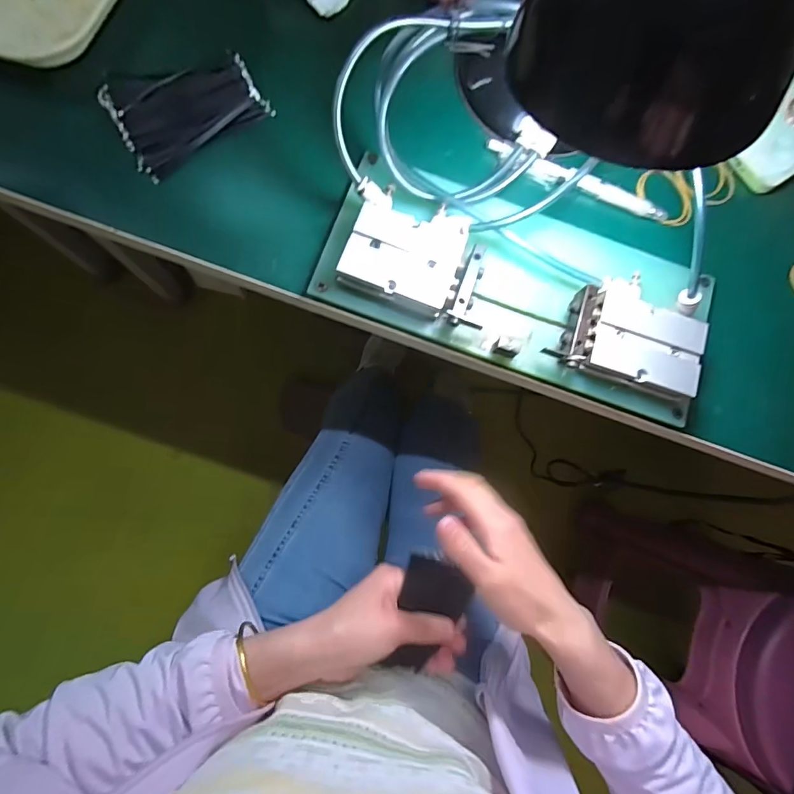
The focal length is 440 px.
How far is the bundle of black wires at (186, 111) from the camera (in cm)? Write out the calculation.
Edge pixels: (120, 138), (245, 65)
True size ≈ 10.6 cm
Apparent size = √((245 − 120)² + (138 − 65)²) = 145 px
Depth = focal length × true size ÷ apparent size = 440 × 10.6 ÷ 145 = 32.2 cm
